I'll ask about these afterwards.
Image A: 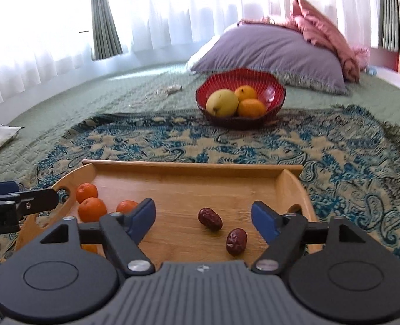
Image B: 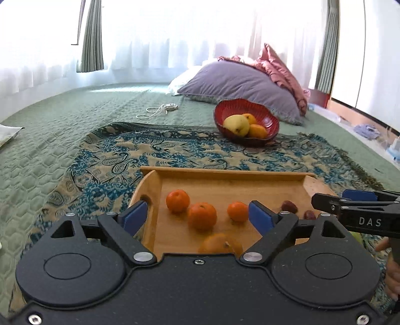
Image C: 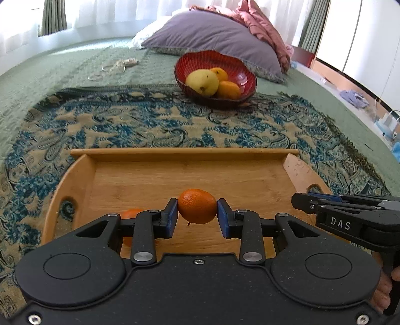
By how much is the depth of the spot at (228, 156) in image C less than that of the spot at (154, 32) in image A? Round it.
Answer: 117 cm.
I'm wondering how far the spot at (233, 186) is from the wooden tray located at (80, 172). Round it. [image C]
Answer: 21 cm.
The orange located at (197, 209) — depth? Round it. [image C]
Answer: 14 cm.
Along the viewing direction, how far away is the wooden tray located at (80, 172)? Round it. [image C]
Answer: 20 cm.
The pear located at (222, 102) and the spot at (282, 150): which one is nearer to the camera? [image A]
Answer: The spot at (282, 150).
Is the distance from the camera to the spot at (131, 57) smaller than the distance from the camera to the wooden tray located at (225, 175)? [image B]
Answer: No.
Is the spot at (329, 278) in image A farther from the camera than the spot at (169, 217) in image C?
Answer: No.
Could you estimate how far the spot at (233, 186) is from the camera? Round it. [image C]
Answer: 25 cm.
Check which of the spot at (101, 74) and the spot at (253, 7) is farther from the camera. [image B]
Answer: The spot at (101, 74).
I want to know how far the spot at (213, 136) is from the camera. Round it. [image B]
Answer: 54 cm.
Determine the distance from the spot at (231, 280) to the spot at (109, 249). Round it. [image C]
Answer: 5 cm.
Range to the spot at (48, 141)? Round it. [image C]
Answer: 26 cm.
